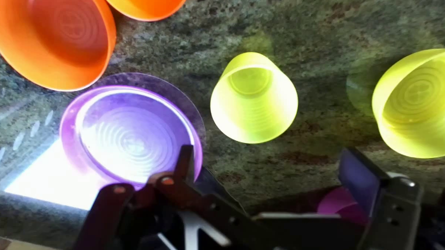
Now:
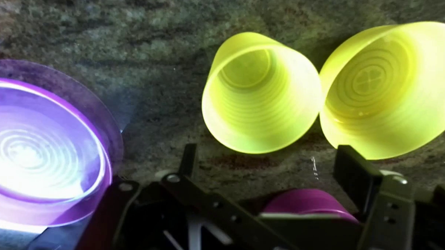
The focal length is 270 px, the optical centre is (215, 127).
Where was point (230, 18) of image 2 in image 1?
[306, 43]
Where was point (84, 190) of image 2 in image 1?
hidden
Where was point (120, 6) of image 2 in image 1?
[224, 35]
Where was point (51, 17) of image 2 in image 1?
[173, 43]
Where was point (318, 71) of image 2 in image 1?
[374, 84]
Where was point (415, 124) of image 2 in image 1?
out of view
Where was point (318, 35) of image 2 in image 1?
[376, 56]
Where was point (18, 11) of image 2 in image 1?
[151, 38]
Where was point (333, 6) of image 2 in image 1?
[389, 34]
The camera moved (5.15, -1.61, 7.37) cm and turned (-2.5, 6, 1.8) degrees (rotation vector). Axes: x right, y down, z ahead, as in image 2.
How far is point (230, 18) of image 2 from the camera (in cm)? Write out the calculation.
In image 1: (306, 43)
Lens distortion: small
Without the rotation = (306, 43) rotated by (2.5, -6, -1.8) degrees = (274, 30)
Shift in x = 274 − 230 = 44 px
Pixels from centre = 274 − 215 = 59 px
Depth = (focal length × move right − pixels from centre × move ahead) ÷ shift = (270 × 5.15 − 59 × 7.37) ÷ 44 = (1390.5 − 434.83) ÷ 44 = 955.67 ÷ 44 = 21.7 cm
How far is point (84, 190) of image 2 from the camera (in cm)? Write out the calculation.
In image 1: hidden, so can't triangulate
Depth ≈ 31.3 cm
